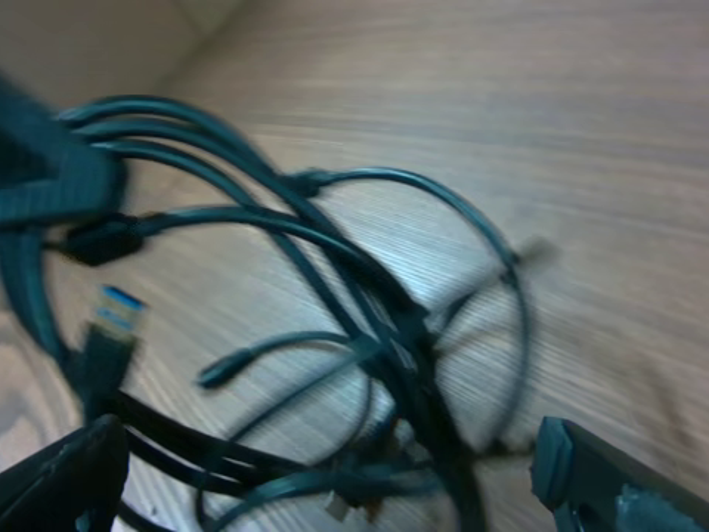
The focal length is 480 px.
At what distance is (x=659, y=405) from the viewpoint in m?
0.21

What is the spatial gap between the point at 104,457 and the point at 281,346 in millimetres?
240

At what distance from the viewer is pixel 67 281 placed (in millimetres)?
501

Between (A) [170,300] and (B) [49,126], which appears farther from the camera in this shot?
(A) [170,300]

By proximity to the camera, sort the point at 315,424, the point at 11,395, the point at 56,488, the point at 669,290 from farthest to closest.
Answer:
the point at 11,395, the point at 315,424, the point at 669,290, the point at 56,488

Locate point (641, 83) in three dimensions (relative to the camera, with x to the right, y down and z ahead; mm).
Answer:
(186, -119, 315)

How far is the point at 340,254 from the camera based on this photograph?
140 millimetres

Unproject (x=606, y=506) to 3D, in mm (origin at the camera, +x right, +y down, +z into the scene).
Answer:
(39, 37, 74)

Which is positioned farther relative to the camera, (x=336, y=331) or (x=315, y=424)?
(x=336, y=331)

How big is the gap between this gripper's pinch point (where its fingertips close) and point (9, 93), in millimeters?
122

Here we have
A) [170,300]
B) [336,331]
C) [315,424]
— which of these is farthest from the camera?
[170,300]

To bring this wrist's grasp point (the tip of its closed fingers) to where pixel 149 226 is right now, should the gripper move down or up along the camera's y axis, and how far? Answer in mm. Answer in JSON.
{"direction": "up", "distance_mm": 46}

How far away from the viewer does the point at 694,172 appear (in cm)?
26.5

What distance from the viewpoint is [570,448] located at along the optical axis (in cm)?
8.4

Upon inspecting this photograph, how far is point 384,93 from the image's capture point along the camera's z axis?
1.433ft

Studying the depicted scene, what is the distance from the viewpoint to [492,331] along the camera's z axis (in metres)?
0.26

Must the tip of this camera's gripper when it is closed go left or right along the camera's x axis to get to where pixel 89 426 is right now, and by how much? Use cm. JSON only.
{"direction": "left", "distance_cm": 4.3}

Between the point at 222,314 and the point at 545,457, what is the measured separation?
12.02 inches

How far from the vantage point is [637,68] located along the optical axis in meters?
0.32

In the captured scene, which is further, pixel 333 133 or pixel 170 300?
pixel 333 133

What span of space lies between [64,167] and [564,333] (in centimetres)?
22.9

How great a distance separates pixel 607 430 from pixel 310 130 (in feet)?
1.15

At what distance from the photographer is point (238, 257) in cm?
39.5

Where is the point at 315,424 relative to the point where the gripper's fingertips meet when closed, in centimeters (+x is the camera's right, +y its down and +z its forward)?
(-1.9, 5.7, 18.2)

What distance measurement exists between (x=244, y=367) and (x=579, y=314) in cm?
20.7

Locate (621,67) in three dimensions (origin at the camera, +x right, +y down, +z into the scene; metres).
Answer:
(0.182, -0.136, 0.332)

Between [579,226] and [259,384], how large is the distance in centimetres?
21.8
